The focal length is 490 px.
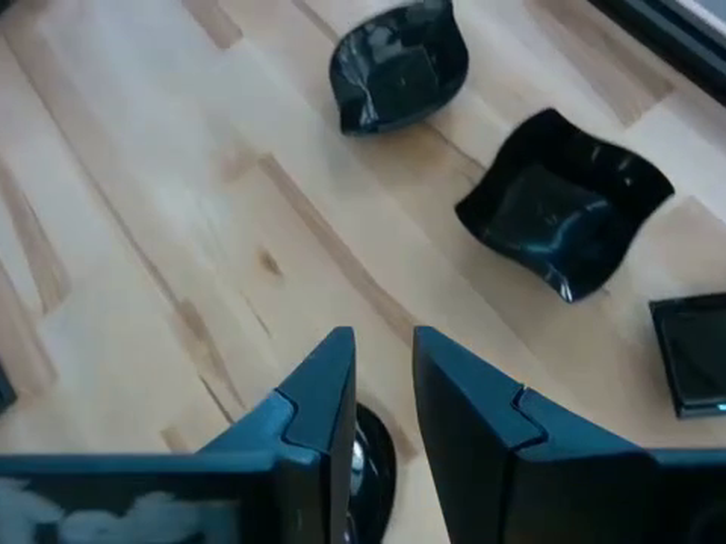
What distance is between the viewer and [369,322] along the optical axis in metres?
0.314

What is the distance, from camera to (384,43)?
0.330m

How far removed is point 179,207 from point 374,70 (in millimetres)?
171

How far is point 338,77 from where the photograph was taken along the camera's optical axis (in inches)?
12.91

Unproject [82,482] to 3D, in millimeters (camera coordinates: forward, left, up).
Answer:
(33, 19, -15)

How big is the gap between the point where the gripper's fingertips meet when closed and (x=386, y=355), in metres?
0.201

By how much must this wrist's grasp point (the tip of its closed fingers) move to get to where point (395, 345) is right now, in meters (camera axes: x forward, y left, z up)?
(0.199, -0.013, -0.028)

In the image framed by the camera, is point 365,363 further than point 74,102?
No

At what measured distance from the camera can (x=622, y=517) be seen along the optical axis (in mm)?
44

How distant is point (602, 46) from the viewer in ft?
1.058

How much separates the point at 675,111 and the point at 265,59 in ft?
0.925

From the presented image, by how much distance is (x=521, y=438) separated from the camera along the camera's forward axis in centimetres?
6.3

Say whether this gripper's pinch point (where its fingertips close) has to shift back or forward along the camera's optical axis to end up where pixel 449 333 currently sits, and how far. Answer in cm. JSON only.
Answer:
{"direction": "forward", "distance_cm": 19.4}

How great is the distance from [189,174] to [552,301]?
0.877 ft

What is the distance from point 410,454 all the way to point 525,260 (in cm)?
13.1

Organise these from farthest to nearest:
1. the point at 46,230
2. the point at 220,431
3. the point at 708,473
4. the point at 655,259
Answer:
the point at 46,230
the point at 220,431
the point at 655,259
the point at 708,473

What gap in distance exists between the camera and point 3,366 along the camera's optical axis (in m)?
0.360

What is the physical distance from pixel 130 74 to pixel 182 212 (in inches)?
5.39

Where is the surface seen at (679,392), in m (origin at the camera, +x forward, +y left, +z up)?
(0.263, -0.166, -0.063)

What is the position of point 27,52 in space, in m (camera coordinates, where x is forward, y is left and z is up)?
(0.425, 0.299, 0.196)

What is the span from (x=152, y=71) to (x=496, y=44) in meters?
0.269

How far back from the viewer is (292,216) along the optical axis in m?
0.340

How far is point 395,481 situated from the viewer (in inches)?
11.05

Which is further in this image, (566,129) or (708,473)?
(566,129)

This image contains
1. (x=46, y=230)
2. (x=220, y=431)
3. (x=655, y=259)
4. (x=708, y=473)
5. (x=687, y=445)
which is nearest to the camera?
(x=708, y=473)

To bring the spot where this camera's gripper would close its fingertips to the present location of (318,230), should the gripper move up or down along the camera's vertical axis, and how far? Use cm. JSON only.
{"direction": "up", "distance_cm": 4.6}

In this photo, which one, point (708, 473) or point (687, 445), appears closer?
point (708, 473)
